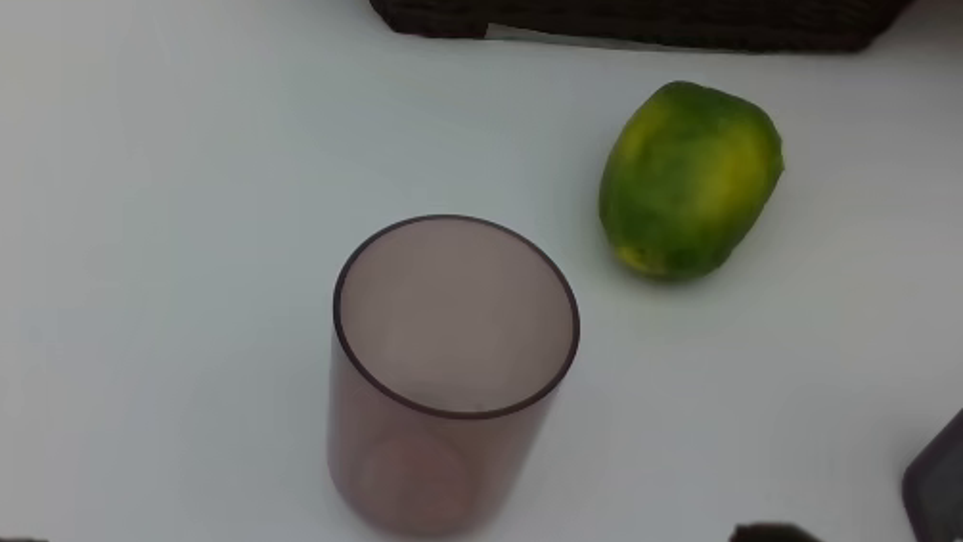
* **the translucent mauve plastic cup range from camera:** 38.6 cm
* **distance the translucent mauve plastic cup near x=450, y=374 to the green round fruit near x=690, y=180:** 12.1 cm
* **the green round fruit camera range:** 42.8 cm
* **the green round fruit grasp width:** 6.0 cm
